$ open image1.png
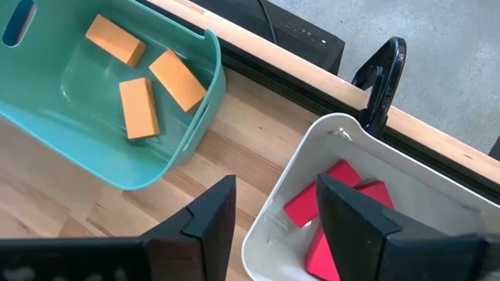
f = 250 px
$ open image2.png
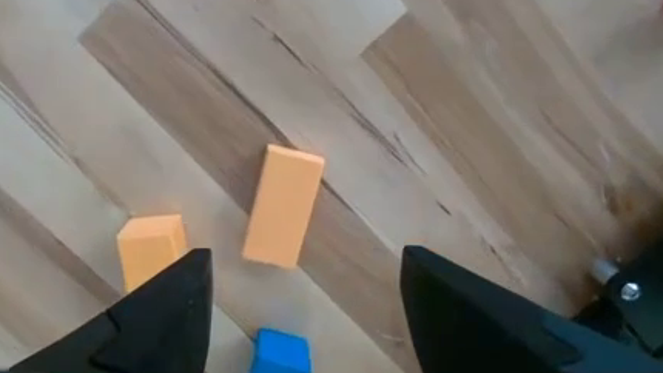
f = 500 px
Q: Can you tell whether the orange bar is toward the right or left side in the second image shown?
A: left
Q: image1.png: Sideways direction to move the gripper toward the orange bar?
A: left
